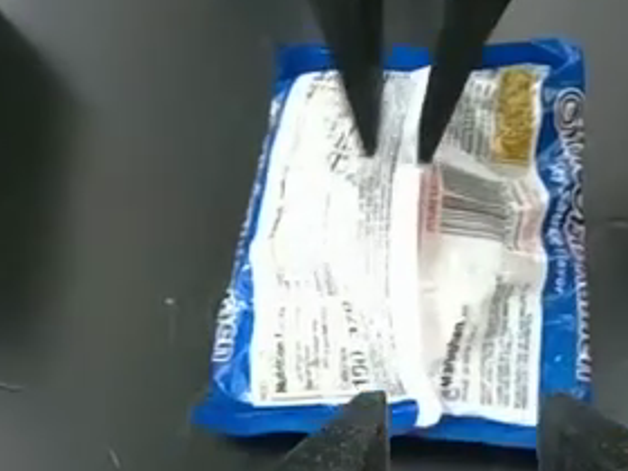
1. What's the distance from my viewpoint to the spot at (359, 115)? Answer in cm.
20.5 cm.
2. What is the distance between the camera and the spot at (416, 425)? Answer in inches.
8.0 in.
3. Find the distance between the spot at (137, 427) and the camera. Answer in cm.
24.7 cm.
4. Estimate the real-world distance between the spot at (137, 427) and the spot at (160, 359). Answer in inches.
0.9 in.
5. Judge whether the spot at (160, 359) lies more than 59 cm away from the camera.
No.
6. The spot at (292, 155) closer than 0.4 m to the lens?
Yes.
